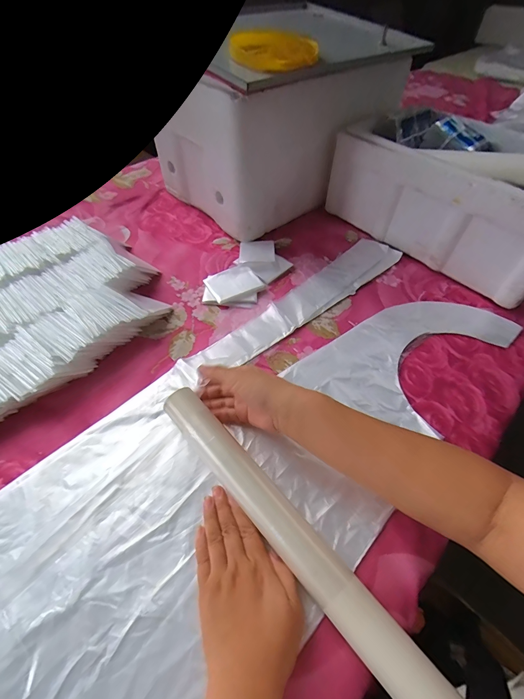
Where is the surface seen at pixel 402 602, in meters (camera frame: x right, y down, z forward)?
(0.130, 0.233, 0.296)

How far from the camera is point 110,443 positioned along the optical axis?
1.229 feet

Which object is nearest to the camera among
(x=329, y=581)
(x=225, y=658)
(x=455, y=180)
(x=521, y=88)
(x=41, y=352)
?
(x=225, y=658)

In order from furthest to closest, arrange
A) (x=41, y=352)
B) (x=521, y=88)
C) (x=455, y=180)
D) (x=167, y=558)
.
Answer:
1. (x=521, y=88)
2. (x=455, y=180)
3. (x=41, y=352)
4. (x=167, y=558)

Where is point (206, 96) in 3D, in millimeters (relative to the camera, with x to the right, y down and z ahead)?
(-77, -351, 446)

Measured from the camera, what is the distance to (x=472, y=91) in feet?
3.836

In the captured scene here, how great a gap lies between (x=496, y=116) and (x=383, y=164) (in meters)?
0.891

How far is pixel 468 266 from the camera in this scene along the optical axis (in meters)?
0.514

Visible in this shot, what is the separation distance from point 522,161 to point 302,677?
61.7 cm

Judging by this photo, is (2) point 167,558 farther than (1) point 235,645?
Yes

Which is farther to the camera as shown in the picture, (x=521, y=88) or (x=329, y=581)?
(x=521, y=88)

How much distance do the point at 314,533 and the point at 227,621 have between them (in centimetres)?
9.9

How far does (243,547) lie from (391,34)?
795mm

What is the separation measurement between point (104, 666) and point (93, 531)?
4.09 inches

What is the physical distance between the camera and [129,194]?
69.8 cm

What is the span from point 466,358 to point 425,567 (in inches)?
10.97

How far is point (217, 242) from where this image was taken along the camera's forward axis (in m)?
0.605

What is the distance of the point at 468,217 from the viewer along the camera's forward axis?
472 millimetres

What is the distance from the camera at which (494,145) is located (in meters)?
0.580

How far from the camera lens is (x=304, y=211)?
64.1cm

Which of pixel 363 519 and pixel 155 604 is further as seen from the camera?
pixel 363 519

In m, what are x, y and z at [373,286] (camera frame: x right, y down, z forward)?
(0.187, -0.107, 0.541)

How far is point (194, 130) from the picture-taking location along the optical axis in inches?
20.20
